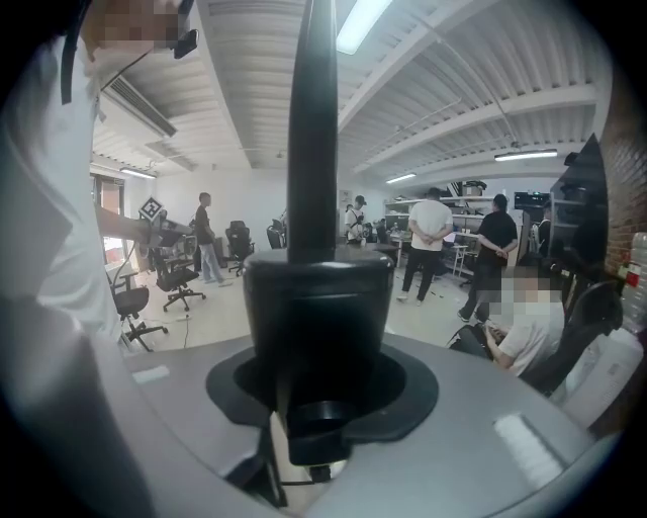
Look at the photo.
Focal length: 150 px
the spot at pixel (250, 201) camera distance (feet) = 13
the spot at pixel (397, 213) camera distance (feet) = 15
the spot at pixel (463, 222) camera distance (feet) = 10
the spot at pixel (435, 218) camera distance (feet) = 5
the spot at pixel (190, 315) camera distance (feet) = 5
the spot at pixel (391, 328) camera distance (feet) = 5
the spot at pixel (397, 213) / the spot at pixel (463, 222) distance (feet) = 7
